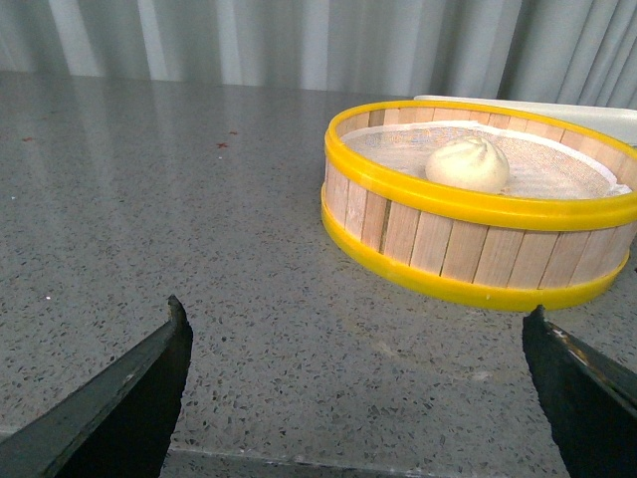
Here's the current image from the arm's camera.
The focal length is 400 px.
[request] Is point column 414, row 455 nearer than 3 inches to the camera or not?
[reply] No.
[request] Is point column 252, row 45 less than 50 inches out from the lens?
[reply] Yes.
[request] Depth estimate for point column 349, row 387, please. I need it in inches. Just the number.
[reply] 6.9
